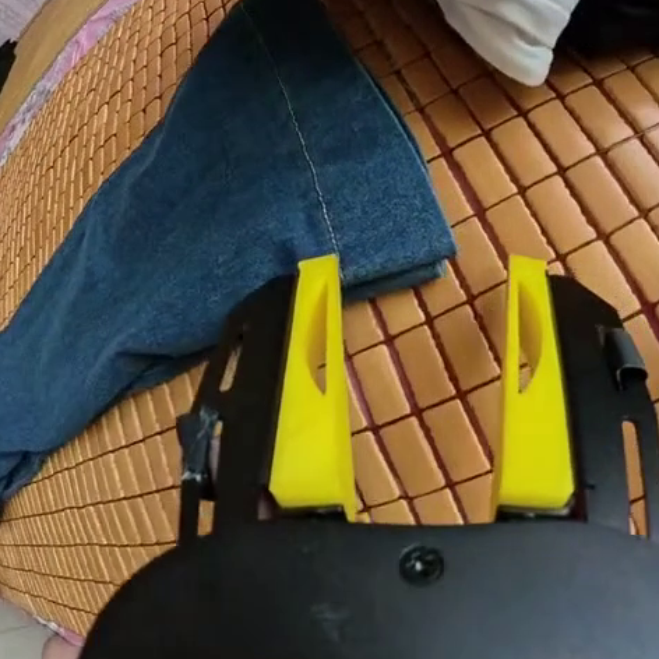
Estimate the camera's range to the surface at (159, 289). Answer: 256 mm
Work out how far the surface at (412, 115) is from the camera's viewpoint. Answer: 185 mm
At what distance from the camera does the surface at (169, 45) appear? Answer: 336 mm
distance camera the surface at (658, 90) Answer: 119 mm
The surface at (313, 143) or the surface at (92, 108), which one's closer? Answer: the surface at (313, 143)
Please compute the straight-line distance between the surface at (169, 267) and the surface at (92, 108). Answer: 335 mm
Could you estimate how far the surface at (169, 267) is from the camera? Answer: 255 mm
